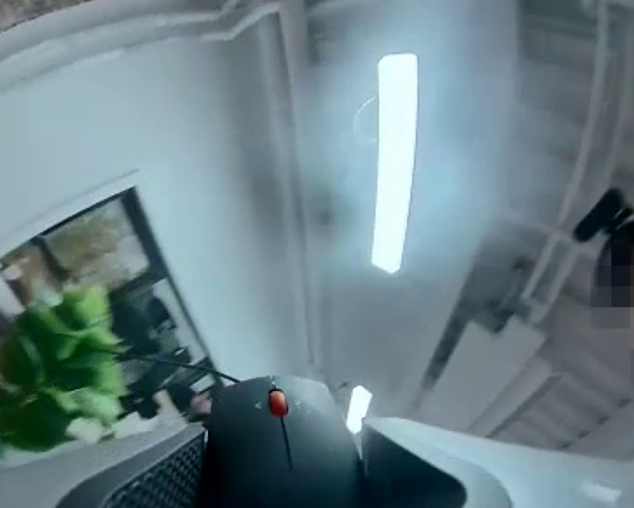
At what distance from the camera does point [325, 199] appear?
approximately 2.77 m

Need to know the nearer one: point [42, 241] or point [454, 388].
point [42, 241]

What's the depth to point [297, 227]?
approximately 2.54 m

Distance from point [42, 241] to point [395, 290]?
approximately 3.16 m

